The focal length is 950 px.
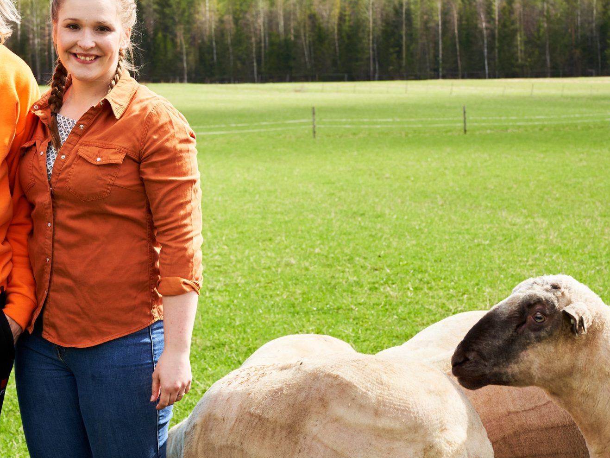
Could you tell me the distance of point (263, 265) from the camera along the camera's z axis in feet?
42.7

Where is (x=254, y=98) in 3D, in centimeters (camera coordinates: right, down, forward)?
(-342, -884, 6362)

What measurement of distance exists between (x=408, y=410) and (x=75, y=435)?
1323 millimetres

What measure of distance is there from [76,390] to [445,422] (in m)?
1.40

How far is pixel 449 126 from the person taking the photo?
132ft

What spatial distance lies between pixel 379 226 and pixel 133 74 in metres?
12.4

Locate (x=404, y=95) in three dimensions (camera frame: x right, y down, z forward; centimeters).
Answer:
(681, -921, 6540)

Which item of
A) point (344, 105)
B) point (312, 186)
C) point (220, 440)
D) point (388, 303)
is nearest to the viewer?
point (220, 440)

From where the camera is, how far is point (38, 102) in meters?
3.65

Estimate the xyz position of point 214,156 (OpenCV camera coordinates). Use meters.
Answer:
(-2.81, -2.24, 29.28)

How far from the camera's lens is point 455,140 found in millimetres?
33625

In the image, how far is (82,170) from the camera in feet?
11.3

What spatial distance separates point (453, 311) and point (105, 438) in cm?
711

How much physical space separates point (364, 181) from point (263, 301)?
467 inches

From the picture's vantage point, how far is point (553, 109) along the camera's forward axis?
48329 mm

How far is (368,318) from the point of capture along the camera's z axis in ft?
32.9

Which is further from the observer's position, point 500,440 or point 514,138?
point 514,138

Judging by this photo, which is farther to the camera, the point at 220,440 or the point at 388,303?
the point at 388,303

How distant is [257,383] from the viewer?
3435mm

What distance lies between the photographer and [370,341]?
914cm

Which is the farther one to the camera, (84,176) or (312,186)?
(312,186)

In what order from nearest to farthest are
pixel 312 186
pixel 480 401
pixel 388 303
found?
pixel 480 401, pixel 388 303, pixel 312 186

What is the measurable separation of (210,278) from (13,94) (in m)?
8.77
